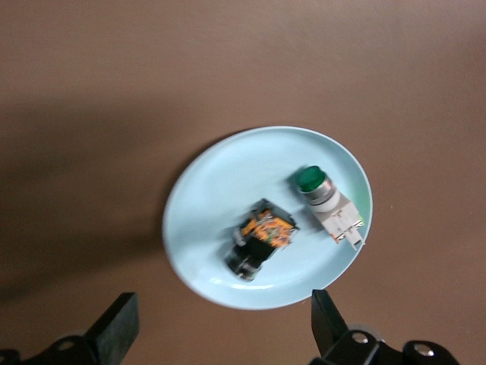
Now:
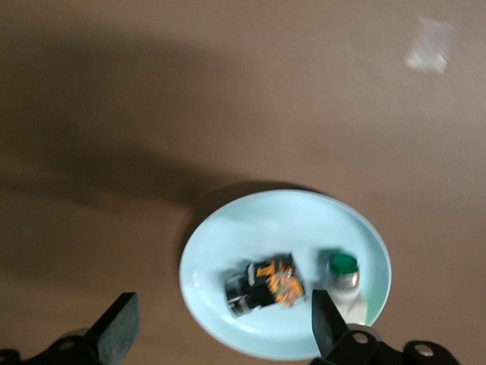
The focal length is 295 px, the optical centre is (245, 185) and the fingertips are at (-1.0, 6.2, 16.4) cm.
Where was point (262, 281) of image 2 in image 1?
[249, 236]
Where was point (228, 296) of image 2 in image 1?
[232, 268]
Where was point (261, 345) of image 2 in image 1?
[287, 293]
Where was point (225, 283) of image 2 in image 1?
[224, 259]
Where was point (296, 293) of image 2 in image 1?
[287, 228]
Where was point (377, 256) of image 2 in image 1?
[340, 154]
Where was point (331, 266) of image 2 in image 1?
[301, 187]
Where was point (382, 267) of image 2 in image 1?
[349, 161]
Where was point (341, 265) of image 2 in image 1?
[309, 181]
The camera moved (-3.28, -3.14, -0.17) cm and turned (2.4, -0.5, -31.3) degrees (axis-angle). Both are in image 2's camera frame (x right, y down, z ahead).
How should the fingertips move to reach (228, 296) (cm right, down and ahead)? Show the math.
Same point in image 1: (232, 268)
Lens distortion: small
With the camera's turn undone = (232, 268) rotated by (-2.4, 0.5, 31.3) degrees = (189, 262)
Disparity in x = 189 - 228 = -39 px
Pixels from centre = 189 - 245 = -56 px
Depth = (focal length * move right - pixels from centre * move ahead) / disparity = (295 * (-3.28) - (-56) * (-0.17)) / (-39) = (-967.6 - 9.52) / (-39) = -977.12 / (-39) = 25.1 cm
Right of the camera = (x - centre x) * depth / focal length = (228 - 245) * 25.1 / 295 = -1.4 cm
Down from the camera = (y - centre y) * depth / focal length = (296 - 185) * 25.1 / 295 = 9.4 cm
From the fingertips = (right, down, depth) - fingertips = (-1.4, 9.4, 25.1) - (-1.0, 6.2, 16.4) = (-0.4, 3.2, 8.7) cm
Between the fingers? no
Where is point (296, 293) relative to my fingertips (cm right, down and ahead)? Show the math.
Same point in image 1: (287, 228)
Lens distortion: small
With the camera's turn undone = (287, 228) rotated by (-2.4, 0.5, 31.3) degrees = (258, 257)
Disparity in x = 258 - 296 = -38 px
Pixels from centre = 258 - 245 = 13 px
Depth = (focal length * move right - pixels from centre * move ahead) / disparity = (295 * (-3.28) - 13 * (-0.17)) / (-38) = (-967.6 - (-2.21)) / (-38) = -965.39 / (-38) = 25.4 cm
Right of the camera = (x - centre x) * depth / focal length = (296 - 245) * 25.4 / 295 = 4.4 cm
Down from the camera = (y - centre y) * depth / focal length = (293 - 185) * 25.4 / 295 = 9.3 cm
From the fingertips = (right, down, depth) - fingertips = (4.4, 9.3, 25.4) - (-1.0, 6.2, 16.4) = (5.4, 3.1, 9.0) cm
Between the fingers? no
